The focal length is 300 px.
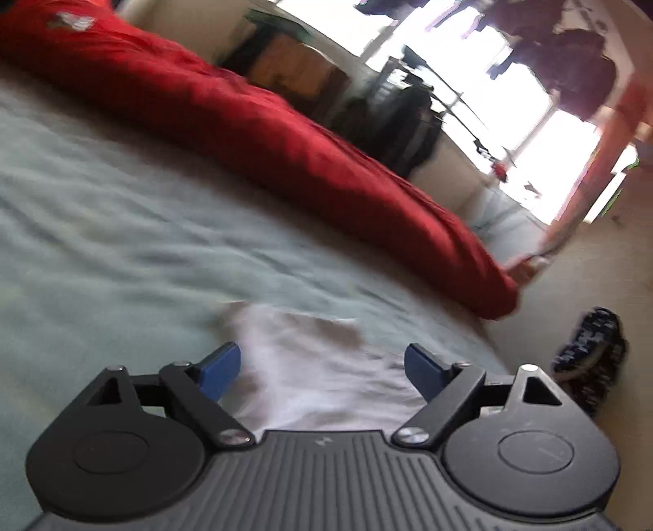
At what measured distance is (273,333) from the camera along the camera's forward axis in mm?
230

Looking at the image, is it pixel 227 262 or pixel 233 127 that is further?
pixel 233 127

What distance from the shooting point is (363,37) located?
1725 mm

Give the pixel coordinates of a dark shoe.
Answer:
(588,360)

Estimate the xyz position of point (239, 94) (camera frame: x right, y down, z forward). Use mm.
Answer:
(-145, -310, 444)

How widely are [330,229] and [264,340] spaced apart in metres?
0.318

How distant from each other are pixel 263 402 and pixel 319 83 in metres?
1.600

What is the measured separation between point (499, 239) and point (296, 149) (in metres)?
2.152

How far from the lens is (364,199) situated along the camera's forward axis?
1.767 feet

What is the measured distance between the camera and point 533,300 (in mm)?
1546

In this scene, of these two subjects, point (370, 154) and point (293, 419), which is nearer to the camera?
point (293, 419)

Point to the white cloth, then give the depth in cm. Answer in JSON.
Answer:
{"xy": [310, 327], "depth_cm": 27.0}

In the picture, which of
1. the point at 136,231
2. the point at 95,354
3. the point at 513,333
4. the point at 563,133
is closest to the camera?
the point at 95,354

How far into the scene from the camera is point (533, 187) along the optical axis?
177.6 centimetres

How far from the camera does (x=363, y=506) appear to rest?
3.9cm

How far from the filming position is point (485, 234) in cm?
224.0

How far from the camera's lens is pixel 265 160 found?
459 mm

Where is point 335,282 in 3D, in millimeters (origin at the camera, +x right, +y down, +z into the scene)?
(16, 11, 381)

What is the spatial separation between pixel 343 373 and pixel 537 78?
7.064 ft
